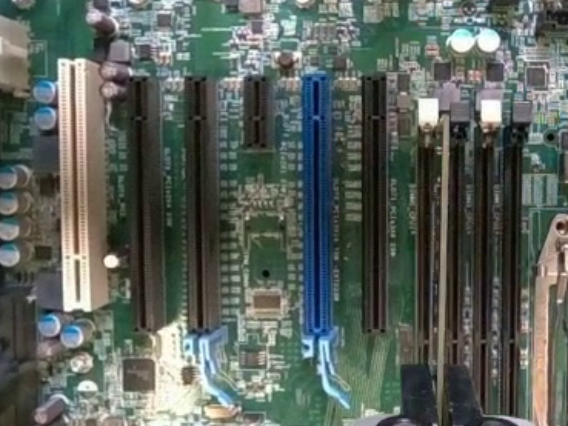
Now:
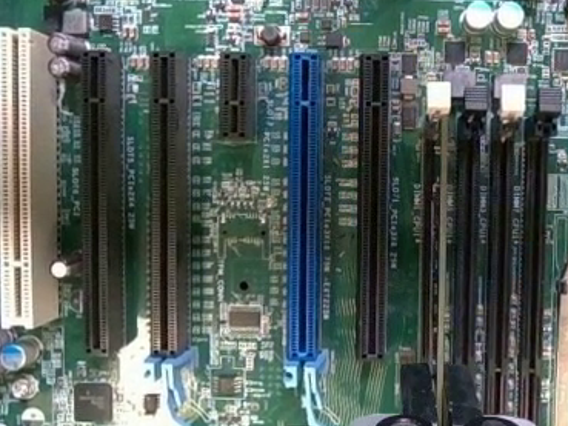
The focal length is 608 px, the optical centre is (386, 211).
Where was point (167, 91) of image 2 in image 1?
[199, 110]
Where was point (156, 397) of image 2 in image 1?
[192, 369]
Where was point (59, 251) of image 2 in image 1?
[109, 246]
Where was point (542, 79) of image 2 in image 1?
[517, 93]
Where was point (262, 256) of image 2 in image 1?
[281, 247]
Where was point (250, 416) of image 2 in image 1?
[272, 384]
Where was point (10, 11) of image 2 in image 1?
[63, 43]
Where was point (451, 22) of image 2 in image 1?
[439, 46]
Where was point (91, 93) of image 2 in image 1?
[136, 112]
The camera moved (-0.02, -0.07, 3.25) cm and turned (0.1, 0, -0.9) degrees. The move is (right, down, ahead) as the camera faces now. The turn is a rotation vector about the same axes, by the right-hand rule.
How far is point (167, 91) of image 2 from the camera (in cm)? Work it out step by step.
Match in image 1: (199, 110)
Lens distortion: small
With the camera's turn undone = (199, 110) rotated by (-0.1, 0, 0.9) degrees = (201, 108)
Shift in x = 201 − 167 = 34 px
Pixels from centre = 201 − 386 = -185 px
Depth = (focal length × move right − pixels from centre × move ahead) ÷ shift = (608 × (-0.02) − (-185) × 3.25) ÷ 34 = (-12.16 − (-601.25)) ÷ 34 = 589.09 ÷ 34 = 17.3 cm
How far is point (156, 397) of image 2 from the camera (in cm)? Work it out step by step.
Match in image 1: (192, 369)
Lens distortion: small
With the camera's turn undone = (192, 369) rotated by (-0.1, 0, 0.9) degrees = (189, 367)
Shift in x = 189 − 156 = 33 px
Pixels from centre = 189 − 386 = -197 px
Depth = (focal length × move right − pixels from centre × move ahead) ÷ shift = (608 × (-0.02) − (-197) × 3.25) ÷ 33 = (-12.16 − (-640.25)) ÷ 33 = 628.09 ÷ 33 = 19.0 cm
